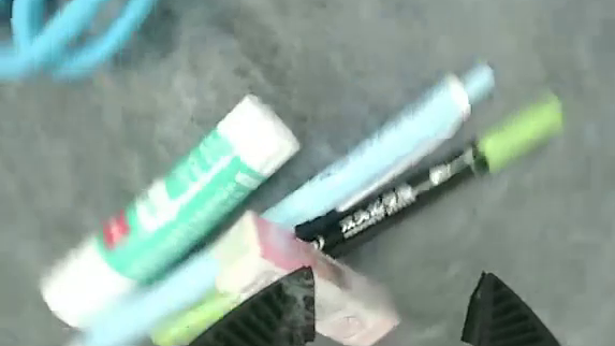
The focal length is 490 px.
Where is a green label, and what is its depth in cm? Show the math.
Location: (179, 207)
Edges: (111, 267), (239, 157)
Size in the image = √((239 - 111)² + (267 - 157)²) = 169 px
Physical size ≈ 4.6 cm
Distance from the camera = focal length · physical size / size in the image = 490 · 4.6 / 169 = 13.3 cm
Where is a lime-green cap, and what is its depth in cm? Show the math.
Location: (538, 121)
Edges: (512, 116), (531, 147)
Size in the image = √((531 - 512)² + (147 - 116)²) = 36 px
Physical size ≈ 1.1 cm
Distance from the camera = focal length · physical size / size in the image = 490 · 1.1 / 36 = 15.0 cm
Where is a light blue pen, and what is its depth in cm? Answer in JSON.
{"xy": [425, 124], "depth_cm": 14.3}
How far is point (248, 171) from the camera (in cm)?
12.9
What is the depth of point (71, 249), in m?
0.146
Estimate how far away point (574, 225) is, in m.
0.168
